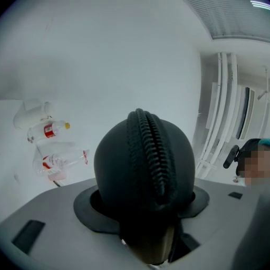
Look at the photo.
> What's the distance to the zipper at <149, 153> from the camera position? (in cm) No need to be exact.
8
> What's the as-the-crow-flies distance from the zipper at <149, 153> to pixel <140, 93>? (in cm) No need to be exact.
53
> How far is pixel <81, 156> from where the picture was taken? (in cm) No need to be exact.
42
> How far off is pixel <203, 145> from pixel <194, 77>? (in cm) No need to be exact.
151
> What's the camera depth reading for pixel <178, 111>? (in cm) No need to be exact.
80
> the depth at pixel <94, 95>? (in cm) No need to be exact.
37
